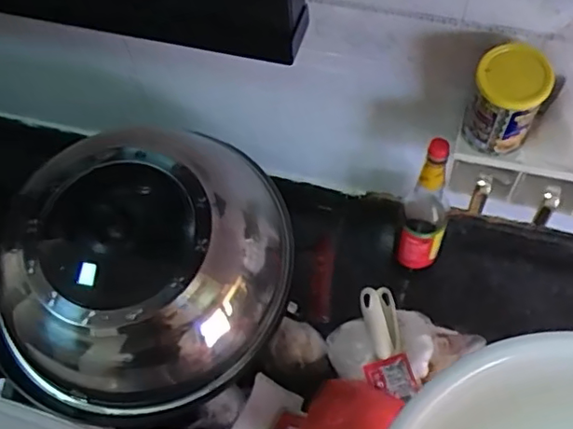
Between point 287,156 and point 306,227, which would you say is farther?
point 306,227

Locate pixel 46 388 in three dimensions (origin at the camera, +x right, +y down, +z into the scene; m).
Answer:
(-0.297, 0.214, 0.745)

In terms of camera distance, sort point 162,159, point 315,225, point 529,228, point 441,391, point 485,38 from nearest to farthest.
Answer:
point 441,391
point 485,38
point 162,159
point 529,228
point 315,225

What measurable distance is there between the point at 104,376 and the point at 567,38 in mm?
644

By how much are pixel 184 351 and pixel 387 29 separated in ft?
1.462

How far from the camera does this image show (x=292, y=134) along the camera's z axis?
0.894m

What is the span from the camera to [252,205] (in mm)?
840

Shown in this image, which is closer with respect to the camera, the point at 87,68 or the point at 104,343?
the point at 104,343

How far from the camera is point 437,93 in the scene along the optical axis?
0.751 m

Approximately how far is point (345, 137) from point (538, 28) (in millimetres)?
323

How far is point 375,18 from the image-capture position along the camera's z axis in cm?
66.4

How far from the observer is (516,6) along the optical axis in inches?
23.67

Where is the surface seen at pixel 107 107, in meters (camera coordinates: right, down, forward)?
(-0.286, -0.171, 0.957)

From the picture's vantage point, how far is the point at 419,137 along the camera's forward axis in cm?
83.5

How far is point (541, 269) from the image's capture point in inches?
36.87

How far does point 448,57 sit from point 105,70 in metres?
0.476

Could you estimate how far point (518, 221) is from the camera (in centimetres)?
89.3

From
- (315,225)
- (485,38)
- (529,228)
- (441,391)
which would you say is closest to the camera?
(441,391)

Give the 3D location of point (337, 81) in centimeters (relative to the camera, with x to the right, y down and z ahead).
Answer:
(6.7, -17.3, 77.2)

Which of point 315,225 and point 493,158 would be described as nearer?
point 493,158

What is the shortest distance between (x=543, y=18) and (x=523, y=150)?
147 millimetres

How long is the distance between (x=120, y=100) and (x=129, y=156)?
21.1 cm

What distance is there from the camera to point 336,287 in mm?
956
